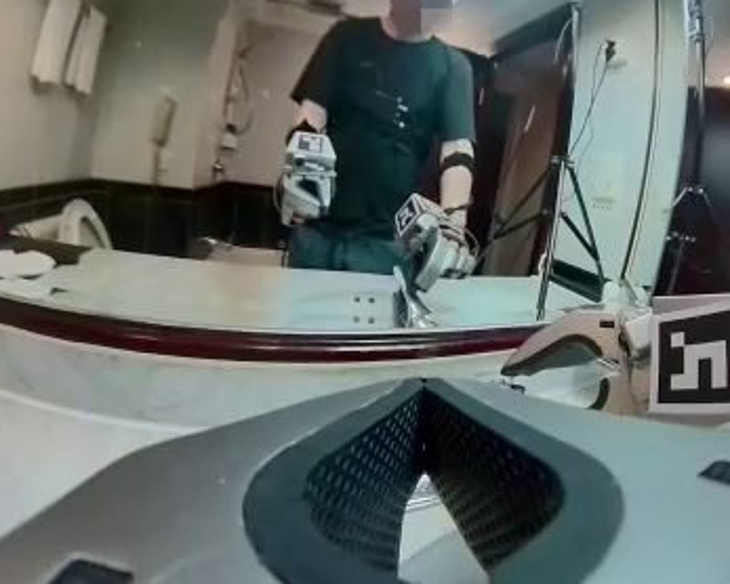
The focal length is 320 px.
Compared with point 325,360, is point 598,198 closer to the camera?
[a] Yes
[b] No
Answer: b
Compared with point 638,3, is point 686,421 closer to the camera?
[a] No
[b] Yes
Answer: b
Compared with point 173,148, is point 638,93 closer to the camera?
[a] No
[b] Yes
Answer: b
